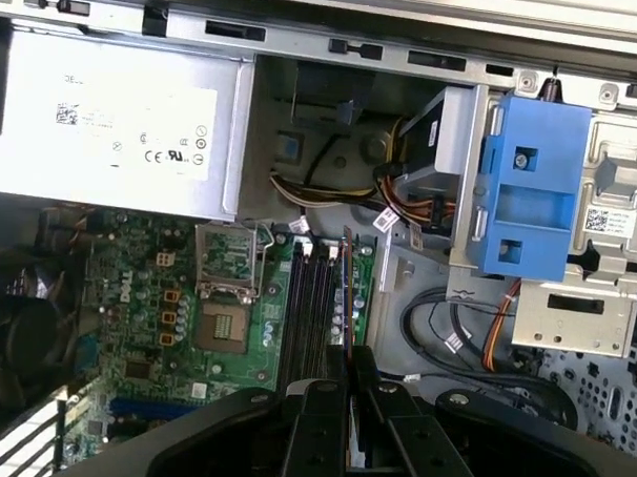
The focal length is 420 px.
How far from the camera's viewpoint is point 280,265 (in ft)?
1.14

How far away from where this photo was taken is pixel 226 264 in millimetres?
346

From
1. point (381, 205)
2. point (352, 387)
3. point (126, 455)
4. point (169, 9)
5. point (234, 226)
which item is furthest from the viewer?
point (381, 205)

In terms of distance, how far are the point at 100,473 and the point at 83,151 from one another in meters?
0.17

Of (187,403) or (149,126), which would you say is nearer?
(149,126)

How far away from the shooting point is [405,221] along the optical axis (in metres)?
0.32

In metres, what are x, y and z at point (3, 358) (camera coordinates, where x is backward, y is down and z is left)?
(-0.226, 0.066, 0.174)

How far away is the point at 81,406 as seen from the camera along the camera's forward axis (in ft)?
1.15

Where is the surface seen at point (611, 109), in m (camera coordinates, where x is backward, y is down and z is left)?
(-0.196, -0.061, -0.139)

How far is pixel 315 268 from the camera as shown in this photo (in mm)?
341

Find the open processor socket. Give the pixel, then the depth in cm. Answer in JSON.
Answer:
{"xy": [224, 326], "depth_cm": 34.8}

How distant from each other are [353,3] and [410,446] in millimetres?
175

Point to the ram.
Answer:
(347, 293)

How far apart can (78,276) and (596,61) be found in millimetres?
330

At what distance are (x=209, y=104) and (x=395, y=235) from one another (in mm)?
205

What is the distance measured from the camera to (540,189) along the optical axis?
0.631 feet

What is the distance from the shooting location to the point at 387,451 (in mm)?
94

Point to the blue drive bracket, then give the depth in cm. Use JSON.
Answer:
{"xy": [529, 189], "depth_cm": 19.5}

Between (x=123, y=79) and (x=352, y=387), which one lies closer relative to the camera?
(x=352, y=387)

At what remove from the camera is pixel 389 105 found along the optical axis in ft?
0.95
